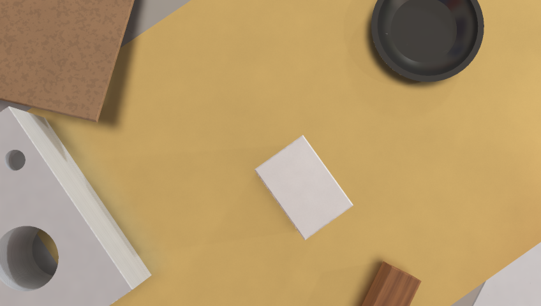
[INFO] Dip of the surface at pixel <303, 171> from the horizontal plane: 0 deg
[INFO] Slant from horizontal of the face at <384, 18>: 40 deg
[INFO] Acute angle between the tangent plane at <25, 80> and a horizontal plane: 12 deg
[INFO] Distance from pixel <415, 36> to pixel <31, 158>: 0.307 m
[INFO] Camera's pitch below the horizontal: 87 deg
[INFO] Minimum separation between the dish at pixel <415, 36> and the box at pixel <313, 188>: 0.093 m
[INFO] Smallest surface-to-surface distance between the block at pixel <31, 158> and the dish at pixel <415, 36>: 0.245 m
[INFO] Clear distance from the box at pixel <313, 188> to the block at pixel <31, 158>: 0.113 m
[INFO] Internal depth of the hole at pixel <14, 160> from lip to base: 0.014 m
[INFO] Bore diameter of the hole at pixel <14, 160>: 0.014 m
